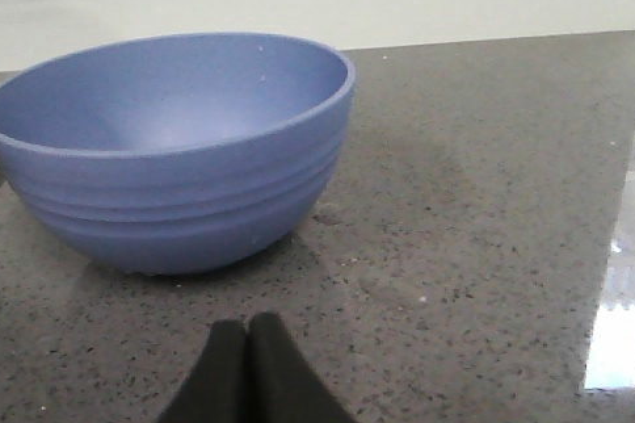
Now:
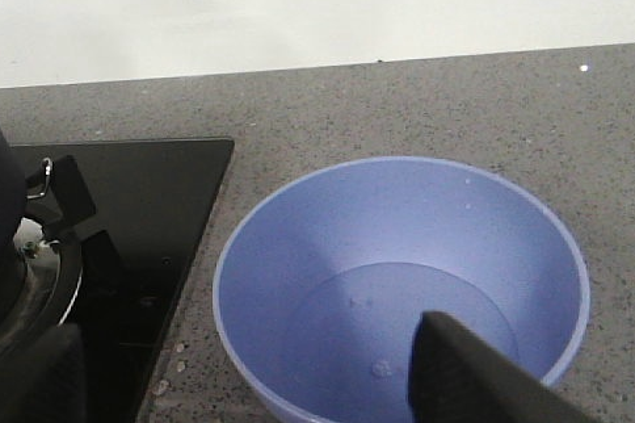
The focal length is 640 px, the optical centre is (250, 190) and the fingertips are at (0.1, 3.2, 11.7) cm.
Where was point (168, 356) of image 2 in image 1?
out of view
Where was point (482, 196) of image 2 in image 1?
[277, 64]
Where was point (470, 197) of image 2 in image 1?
[264, 68]
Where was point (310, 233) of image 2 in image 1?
[101, 107]
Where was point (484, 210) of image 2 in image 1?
[279, 79]
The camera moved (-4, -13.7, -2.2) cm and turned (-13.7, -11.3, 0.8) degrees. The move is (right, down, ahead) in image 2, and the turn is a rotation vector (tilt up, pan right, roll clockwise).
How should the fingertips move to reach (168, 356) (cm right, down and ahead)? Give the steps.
Same point in image 1: out of view, so can't triangulate
Estimated depth ≈ 34.4 cm
Right of the camera = (x − centre x) × depth ÷ focal length = (168 − 250) × 34.4 ÷ 640 = -4.4 cm
Down from the camera = (y − centre y) × depth ÷ focal length = (356 − 190) × 34.4 ÷ 640 = 8.9 cm
Offset = (right, down, depth) − fingertips = (-4.4, 8.9, 34.4) − (0.1, 3.2, 11.7) = (-4.5, 5.7, 22.7) cm
Between the fingers? no
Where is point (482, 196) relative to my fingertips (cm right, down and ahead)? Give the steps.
Same point in image 1: (277, 64)
Lens distortion: small
Corrected for the turn = (277, 64) rotated by (13.7, 11.3, -0.8) degrees = (411, -115)
Parallax in y = -115 − 196 = -311 px
Pixels from centre = -115 − 190 = -305 px
Depth = (focal length × move down − pixels from centre × move ahead) ÷ parallax = (640 × (-13.7) − (-305) × (-2.2)) ÷ (-311) = (-8768 − 671) ÷ (-311) = -9439 ÷ (-311) = 30.4 cm
Right of the camera = (x − centre x) × depth ÷ focal length = (482 − 250) × 30.4 ÷ 640 = 11.0 cm
Down from the camera = (y − centre y) × depth ÷ focal length = (196 − 190) × 30.4 ÷ 640 = 0.3 cm
Offset = (right, down, depth) − fingertips = (11.0, 0.3, 30.4) − (0.1, 3.2, 11.7) = (10.9, -2.9, 18.7) cm
Between the fingers? no
